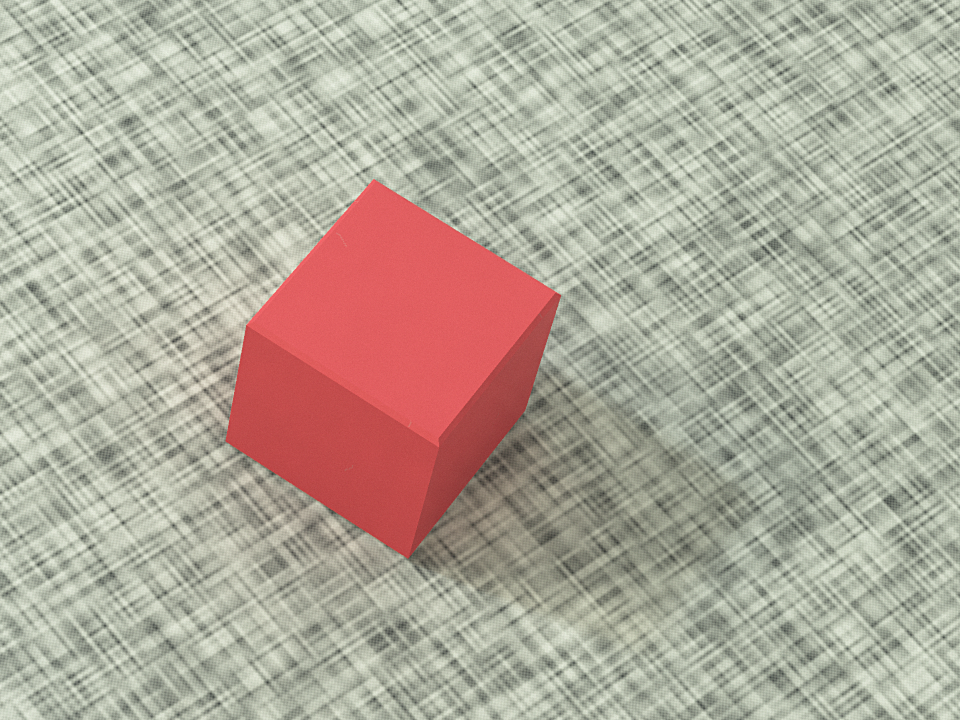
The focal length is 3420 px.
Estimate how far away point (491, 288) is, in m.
0.873
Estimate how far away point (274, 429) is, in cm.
88.4
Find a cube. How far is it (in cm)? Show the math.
Location: (389, 367)
Endpoints: (305, 492), (468, 238)
Apparent size = sqrt((468 - 305)^2 + (492 - 238)^2) = 302 px
True size ≈ 8.0 cm
Depth = focal length * true size / apparent size = 3420 * 8.0 / 302 = 90.6 cm
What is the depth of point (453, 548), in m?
0.897
